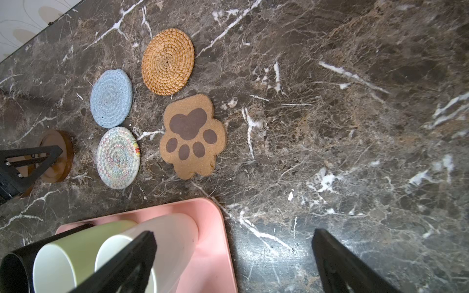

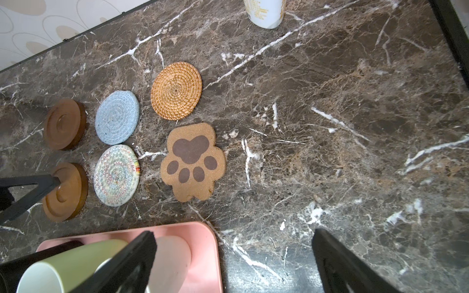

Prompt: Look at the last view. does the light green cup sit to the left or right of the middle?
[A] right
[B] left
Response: B

